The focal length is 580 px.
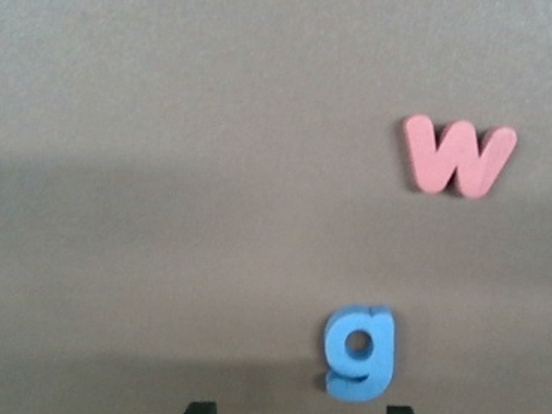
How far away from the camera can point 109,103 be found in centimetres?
19.2

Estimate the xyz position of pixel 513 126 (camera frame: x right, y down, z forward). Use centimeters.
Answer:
(7.8, -2.7, 18.5)

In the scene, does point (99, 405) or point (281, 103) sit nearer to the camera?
point (281, 103)

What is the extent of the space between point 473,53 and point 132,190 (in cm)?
11.9

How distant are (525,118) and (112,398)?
0.173m

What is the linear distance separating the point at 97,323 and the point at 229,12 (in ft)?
0.372

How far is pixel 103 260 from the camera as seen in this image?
0.662ft

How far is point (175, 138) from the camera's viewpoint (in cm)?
19.3

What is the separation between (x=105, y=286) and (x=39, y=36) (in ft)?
0.270

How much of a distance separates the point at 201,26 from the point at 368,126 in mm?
61

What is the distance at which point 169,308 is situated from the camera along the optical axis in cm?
20.4

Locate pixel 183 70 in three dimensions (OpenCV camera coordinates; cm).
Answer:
(-2.9, -4.3, 18.9)

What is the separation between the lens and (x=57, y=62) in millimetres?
191

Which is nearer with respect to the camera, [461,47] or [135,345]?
[461,47]

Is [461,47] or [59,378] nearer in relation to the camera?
[461,47]

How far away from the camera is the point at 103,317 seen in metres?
0.205

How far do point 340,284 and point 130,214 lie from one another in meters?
0.074

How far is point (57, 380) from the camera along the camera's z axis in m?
0.211

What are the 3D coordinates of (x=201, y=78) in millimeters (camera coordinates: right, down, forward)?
(-23, -41, 189)

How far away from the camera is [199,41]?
18.7 centimetres

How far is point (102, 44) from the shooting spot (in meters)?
0.189
